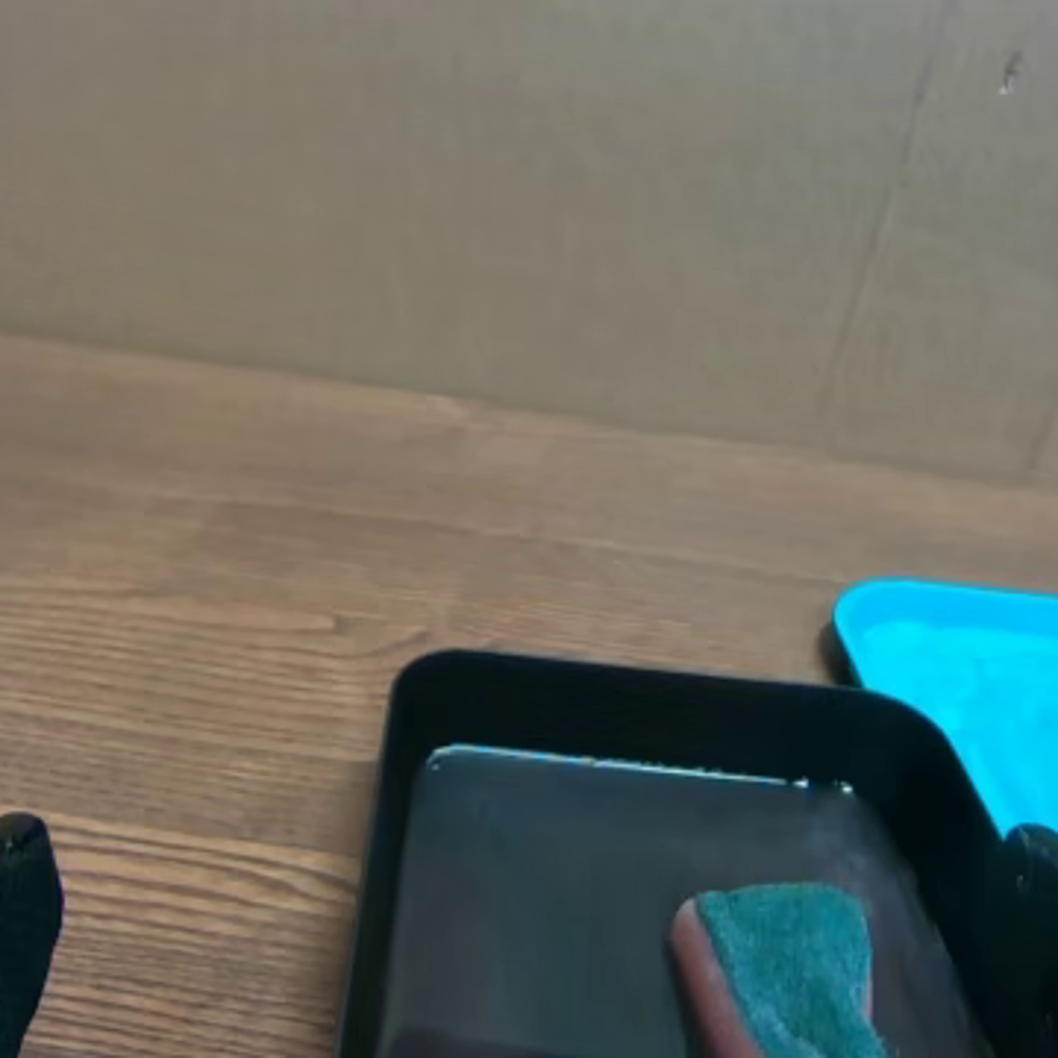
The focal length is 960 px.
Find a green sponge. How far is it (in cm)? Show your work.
Position in the image: (771, 944)
Opposite edges: (680, 971), (868, 971)
Apparent span = 868 - 680 = 188 px
True span ≈ 5.0 cm
Distance = focal length * true span / apparent span = 960 * 5.0 / 188 = 25.5 cm
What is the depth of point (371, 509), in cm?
48.4
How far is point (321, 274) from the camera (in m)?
0.582
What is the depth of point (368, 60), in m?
0.523
